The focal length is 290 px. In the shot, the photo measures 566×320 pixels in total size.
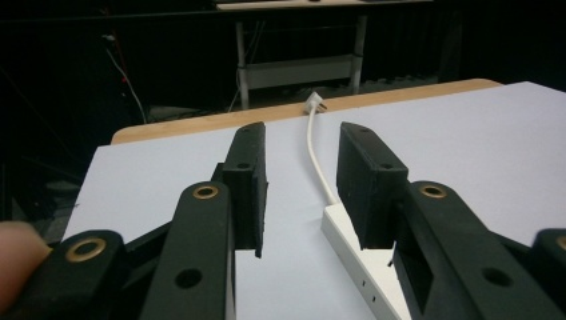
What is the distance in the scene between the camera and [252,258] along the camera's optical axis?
243mm

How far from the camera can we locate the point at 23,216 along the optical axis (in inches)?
49.56

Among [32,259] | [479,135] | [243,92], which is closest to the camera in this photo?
[32,259]

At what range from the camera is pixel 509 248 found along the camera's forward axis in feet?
0.22

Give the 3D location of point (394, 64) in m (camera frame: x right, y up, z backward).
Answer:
(0.895, 0.769, -2.320)

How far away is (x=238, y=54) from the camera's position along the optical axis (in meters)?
1.88

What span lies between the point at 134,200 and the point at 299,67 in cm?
175.4

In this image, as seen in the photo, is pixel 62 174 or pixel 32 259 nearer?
pixel 32 259

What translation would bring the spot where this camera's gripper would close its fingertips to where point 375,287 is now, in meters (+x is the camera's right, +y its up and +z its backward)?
(0.053, -0.084, -0.083)

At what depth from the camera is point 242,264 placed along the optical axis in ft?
0.78

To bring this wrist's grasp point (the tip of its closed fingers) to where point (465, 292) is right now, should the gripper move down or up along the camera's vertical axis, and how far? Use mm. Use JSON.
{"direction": "down", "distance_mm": 21}

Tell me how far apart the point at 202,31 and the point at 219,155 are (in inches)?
66.95

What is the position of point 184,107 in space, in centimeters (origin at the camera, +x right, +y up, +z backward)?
(-69.9, 37.8, -206.2)

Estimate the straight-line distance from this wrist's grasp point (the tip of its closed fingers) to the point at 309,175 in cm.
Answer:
23.3

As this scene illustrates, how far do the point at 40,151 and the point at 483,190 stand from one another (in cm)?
163.3

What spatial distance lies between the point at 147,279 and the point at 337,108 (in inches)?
19.49

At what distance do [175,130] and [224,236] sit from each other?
1.508ft

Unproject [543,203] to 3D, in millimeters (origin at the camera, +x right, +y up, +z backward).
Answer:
(267, -44, -294)

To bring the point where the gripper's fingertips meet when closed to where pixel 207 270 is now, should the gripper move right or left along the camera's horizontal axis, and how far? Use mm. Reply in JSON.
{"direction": "left", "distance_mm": 24}

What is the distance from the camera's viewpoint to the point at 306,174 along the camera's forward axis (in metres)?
0.34

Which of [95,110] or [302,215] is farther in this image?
[95,110]

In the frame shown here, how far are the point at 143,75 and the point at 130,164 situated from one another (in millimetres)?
1825

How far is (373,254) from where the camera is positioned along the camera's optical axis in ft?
0.71

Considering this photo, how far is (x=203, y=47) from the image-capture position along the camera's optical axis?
6.134ft

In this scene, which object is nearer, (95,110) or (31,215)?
(31,215)

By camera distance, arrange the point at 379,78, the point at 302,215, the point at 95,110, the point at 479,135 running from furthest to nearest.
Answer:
1. the point at 379,78
2. the point at 95,110
3. the point at 479,135
4. the point at 302,215

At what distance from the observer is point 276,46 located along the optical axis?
207.2 centimetres
